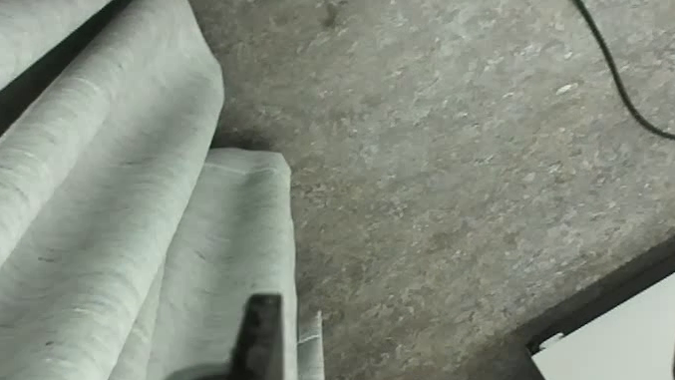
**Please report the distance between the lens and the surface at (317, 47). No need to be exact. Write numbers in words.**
One thousand one hundred twenty-three millimetres.

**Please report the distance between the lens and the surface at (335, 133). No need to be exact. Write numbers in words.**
One thousand one hundred seventy-seven millimetres.

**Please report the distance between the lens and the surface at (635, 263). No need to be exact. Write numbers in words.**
One thousand three hundred eleven millimetres.

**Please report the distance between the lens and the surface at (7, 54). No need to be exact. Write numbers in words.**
Four hundred ninety-eight millimetres.

